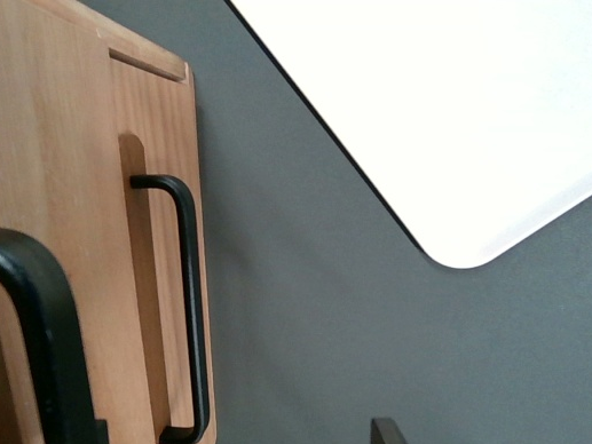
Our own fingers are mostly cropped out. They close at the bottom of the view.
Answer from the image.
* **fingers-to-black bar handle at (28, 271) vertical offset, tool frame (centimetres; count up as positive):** 6
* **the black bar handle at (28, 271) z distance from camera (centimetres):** 10
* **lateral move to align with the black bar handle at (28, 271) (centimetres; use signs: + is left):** 4
